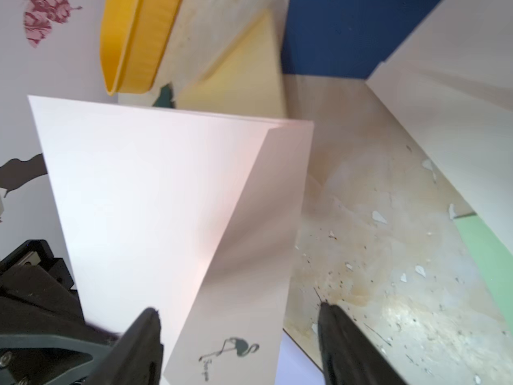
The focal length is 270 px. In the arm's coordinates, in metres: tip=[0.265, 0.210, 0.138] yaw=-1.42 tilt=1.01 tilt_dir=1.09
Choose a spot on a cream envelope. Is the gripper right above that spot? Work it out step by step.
Cream envelope: pixel (178, 189)
Spot straight below the gripper: (400, 260)
Error right in the image ~ -0.024 m
Error up in the image ~ 0.043 m
Image right, in the arm's axes = (cos(yaw), sin(yaw)) = (cos(-1.42), sin(-1.42)) = (0.150, -0.989)
Image up, in the arm's axes = (-sin(yaw), cos(yaw)) = (0.989, 0.150)
Move = error right * image right + error up * image up = -0.024 * (0.150, -0.989) + 0.043 * (0.989, 0.150) = (0.039, 0.030) m
Goal = tip + move = (0.265, 0.210) + (0.039, 0.030) = (0.304, 0.240) m
Distance to move = sqrt(0.039**2 + 0.030**2) = 0.049 m
Lined up (within 0.02 m)? 0.049 >= 0.02, so no
